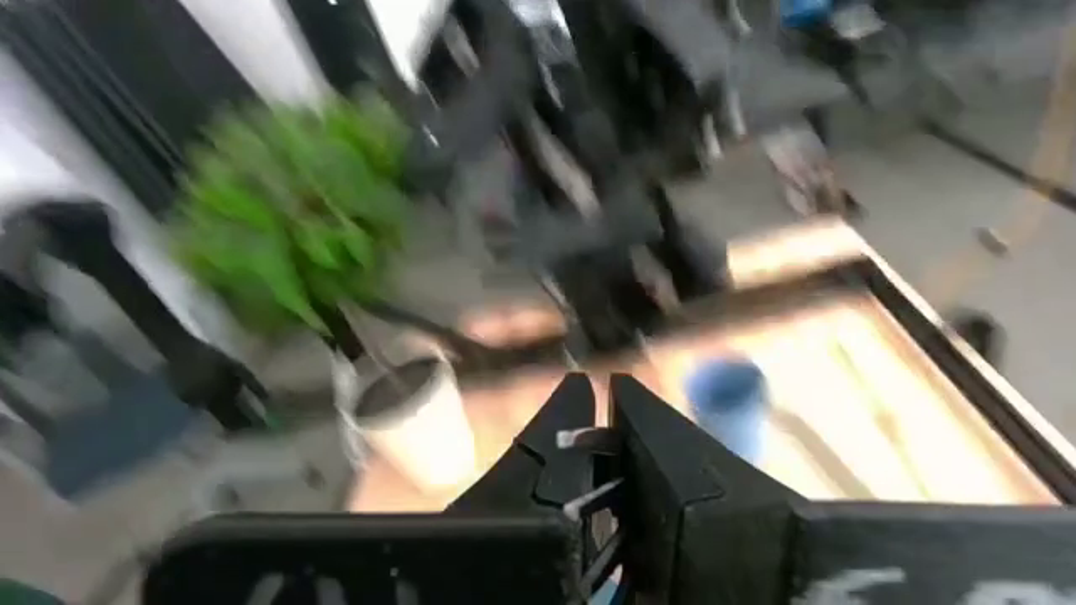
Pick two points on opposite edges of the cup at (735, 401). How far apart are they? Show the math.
True size: about 8.6 cm
Edge pixels: (695, 370), (766, 424)
Size in the image = sqrt((766 - 695)^2 + (424 - 370)^2) = 89 px
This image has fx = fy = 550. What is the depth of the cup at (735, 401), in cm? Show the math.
Depth = focal length * true size / size in the image = 550 * 8.6 / 89 = 53.1 cm
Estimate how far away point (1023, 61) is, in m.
3.244
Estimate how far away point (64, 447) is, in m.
1.570
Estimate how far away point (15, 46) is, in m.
2.238
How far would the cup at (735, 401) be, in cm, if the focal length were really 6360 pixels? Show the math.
Depth = focal length * true size / size in the image = 6360 * 8.6 / 89 = 614.6 cm
